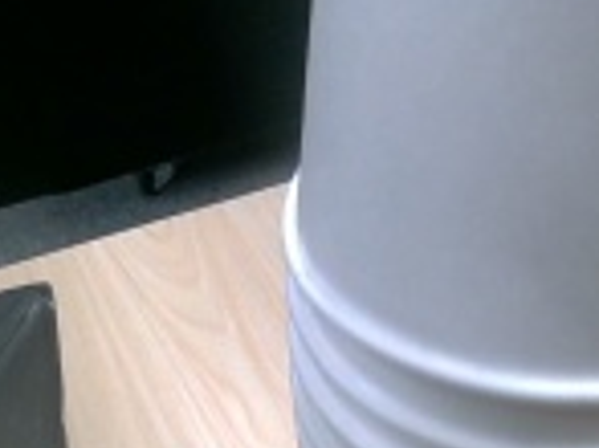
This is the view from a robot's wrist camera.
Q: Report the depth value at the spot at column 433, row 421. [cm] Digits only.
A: 14
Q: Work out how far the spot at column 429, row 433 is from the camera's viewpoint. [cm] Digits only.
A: 14
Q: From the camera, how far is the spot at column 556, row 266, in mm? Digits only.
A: 118
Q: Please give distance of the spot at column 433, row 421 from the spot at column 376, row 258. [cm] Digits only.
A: 3
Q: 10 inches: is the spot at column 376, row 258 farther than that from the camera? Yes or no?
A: no
